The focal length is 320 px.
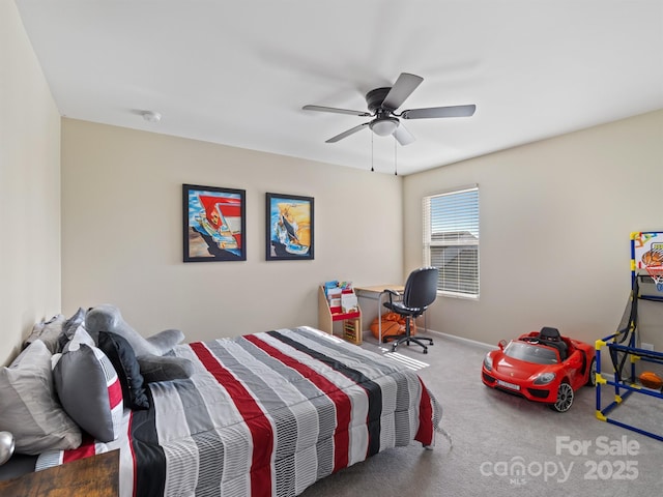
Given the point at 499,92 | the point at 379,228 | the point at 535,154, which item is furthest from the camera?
the point at 379,228

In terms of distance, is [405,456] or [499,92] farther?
[499,92]

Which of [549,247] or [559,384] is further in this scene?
[549,247]

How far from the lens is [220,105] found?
2.73 m

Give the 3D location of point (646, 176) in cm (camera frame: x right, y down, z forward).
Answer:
(284, -65, 290)

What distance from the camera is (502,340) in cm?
395

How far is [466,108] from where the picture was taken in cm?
223

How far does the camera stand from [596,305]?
3.23 metres

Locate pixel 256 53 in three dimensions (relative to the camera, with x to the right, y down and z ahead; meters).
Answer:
(-0.47, -1.23, 2.04)

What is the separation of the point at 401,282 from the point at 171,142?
3.84 meters

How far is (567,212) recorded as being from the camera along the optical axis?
3.42m

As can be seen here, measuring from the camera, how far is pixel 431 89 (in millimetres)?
2475

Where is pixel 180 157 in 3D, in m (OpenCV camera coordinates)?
(-1.62, -0.97, 3.47)

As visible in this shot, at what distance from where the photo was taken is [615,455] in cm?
207

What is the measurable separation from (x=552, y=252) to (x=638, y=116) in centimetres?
143

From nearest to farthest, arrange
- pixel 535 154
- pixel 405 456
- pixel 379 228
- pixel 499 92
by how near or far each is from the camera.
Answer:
pixel 405 456 → pixel 499 92 → pixel 535 154 → pixel 379 228

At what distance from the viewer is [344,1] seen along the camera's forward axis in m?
1.63

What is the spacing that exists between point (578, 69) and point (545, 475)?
2628 mm

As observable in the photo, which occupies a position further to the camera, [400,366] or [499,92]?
[499,92]

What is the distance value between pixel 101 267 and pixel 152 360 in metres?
1.75

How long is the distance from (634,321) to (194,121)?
4.30 meters

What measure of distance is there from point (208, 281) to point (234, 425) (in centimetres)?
235

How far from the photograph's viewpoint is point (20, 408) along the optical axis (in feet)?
4.01
